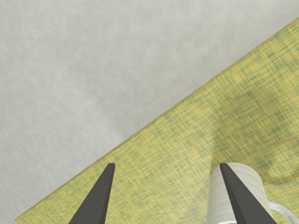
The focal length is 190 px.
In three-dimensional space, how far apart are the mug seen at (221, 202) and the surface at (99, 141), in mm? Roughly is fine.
About 1400 millimetres.

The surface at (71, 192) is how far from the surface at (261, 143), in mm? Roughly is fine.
About 380 millimetres.

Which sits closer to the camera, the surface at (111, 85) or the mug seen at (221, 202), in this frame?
The mug seen at (221, 202).

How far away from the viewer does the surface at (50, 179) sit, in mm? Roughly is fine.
About 1884 millimetres.

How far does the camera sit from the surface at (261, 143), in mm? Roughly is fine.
About 248 millimetres.

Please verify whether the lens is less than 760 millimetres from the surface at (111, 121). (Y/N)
N.

